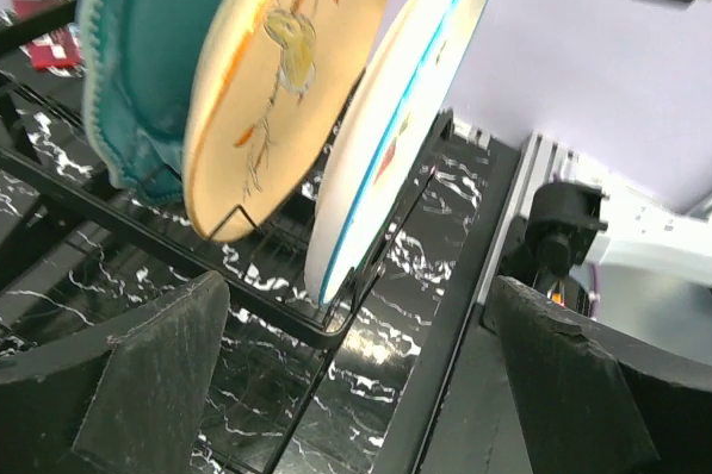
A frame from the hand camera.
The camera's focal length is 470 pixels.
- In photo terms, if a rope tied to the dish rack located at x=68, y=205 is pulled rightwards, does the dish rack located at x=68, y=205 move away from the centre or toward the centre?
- Toward the centre.
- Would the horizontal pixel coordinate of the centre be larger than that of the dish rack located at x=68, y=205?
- Yes.
